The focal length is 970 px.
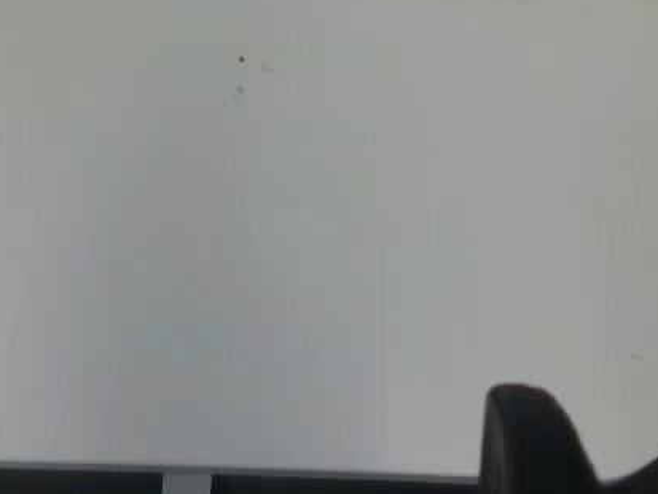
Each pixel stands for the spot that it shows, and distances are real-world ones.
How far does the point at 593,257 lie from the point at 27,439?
0.310 m

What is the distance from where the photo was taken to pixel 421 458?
486mm

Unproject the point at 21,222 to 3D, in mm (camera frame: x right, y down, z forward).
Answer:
(-170, -14, 535)

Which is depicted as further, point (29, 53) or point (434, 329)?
point (29, 53)

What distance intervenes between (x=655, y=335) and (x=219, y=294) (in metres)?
0.228

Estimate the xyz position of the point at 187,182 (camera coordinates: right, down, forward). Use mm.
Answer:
(-80, -37, 548)

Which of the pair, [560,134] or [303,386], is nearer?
[303,386]

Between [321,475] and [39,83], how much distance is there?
0.283m

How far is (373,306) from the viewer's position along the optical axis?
20.42 inches

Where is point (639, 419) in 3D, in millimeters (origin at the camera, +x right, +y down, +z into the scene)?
(154, 86, 497)

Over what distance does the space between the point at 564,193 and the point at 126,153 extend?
24.8cm

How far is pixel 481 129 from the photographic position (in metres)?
0.566

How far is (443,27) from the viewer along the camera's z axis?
1.954ft

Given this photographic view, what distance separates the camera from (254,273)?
0.526 metres

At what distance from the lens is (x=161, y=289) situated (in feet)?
1.708

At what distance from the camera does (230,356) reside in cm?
50.5

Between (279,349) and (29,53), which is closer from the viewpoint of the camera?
(279,349)

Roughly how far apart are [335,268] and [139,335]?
110 mm

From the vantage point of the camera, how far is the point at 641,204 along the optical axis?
548mm

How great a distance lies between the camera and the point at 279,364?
50.4 cm

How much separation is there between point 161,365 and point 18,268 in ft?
0.322
